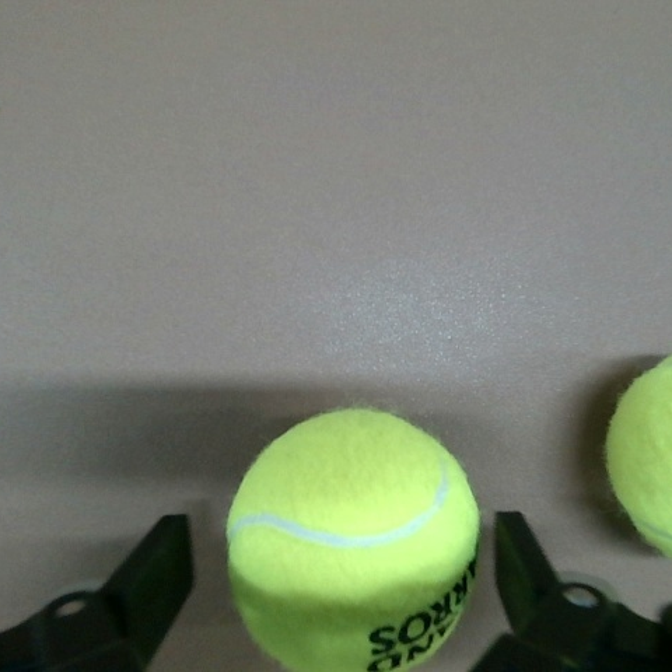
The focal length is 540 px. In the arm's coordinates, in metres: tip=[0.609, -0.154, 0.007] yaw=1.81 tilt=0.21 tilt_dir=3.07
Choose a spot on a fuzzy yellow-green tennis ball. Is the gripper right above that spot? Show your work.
Fuzzy yellow-green tennis ball: pixel (353, 521)
Where the gripper would land: (344, 535)
Error right in the image ≈ 0.002 m
Error up in the image ≈ 0.016 m
Image right, in the arm's axes = (cos(yaw), sin(yaw)) = (cos(1.81), sin(1.81)) = (-0.237, 0.972)
Image up, in the arm's axes = (-sin(yaw), cos(yaw)) = (-0.972, -0.237)
Move = error right · image right + error up · image up = 0.002 · (-0.237, 0.972) + 0.016 · (-0.972, -0.237) = (-0.016, -0.002) m
Target = tip + move = (0.609, -0.154) + (-0.016, -0.002) = (0.593, -0.156) m
Length of the move = √((-0.016)² + (-0.002)²) = 0.016 m
Lined up (within 0.02 m)? 0.016 < 0.02, so yes
